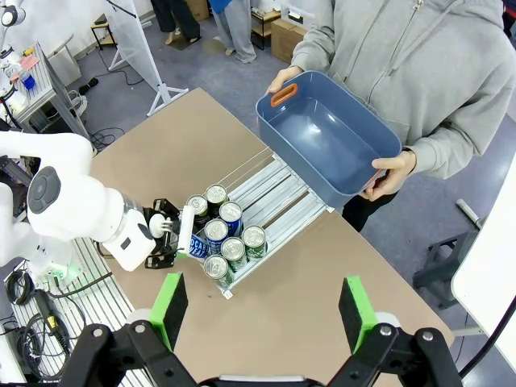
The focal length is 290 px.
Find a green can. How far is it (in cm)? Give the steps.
Pixel: (253, 235)
Opposite edges: (245, 245), (266, 240)
Apparent size = √((266 - 245)² + (245 - 240)²) = 22 px
True size ≈ 4.5 cm
Depth = focal length × true size / apparent size = 290 × 4.5 / 22 = 59.3 cm
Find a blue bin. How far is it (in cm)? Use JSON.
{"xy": [318, 128], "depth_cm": 67.1}
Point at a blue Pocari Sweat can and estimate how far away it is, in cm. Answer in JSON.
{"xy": [230, 210], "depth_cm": 64.9}
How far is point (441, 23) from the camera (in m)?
0.383
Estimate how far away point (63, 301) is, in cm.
81.5
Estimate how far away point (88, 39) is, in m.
2.484
